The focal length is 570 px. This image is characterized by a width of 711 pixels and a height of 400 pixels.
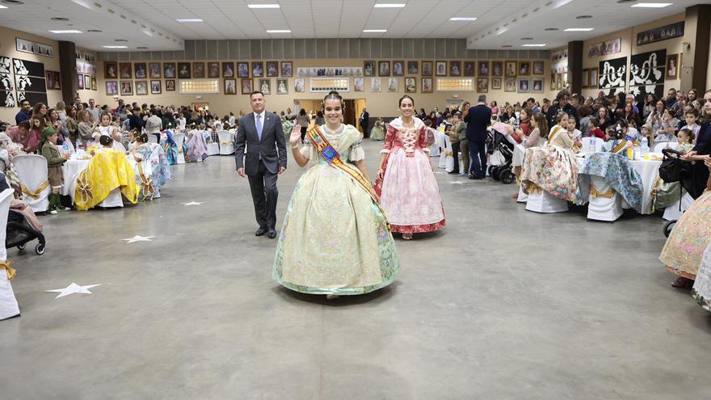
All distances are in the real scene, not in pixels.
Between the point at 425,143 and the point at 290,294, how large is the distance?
2703mm

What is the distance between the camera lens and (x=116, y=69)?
24.0 metres

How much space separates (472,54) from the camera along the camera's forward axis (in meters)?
24.3

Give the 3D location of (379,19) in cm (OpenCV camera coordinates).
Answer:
(77, -581, 1852)

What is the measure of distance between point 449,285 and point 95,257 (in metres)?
3.35

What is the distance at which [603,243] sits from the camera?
5746mm

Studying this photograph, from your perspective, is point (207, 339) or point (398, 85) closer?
point (207, 339)

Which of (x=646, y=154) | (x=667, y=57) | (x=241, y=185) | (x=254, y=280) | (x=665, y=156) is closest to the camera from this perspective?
(x=254, y=280)

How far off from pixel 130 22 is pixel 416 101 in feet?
40.4

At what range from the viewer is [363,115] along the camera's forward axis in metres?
23.8

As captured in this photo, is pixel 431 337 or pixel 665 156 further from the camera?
pixel 665 156

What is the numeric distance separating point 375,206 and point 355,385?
5.09 feet

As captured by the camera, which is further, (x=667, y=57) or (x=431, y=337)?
(x=667, y=57)

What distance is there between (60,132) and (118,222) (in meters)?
4.26

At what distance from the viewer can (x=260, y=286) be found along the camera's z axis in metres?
4.48

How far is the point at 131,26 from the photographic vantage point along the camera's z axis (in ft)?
55.5

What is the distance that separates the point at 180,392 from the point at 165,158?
7.28 m

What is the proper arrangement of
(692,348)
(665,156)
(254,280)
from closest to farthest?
(692,348), (254,280), (665,156)

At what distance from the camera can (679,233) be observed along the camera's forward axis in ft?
13.4

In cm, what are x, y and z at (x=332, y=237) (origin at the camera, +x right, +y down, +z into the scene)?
(-16, 25, 390)

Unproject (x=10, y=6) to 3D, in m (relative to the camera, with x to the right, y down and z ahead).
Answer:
(-8.03, -4.50, 13.38)

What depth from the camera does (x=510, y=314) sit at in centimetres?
380

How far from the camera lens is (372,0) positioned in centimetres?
1506
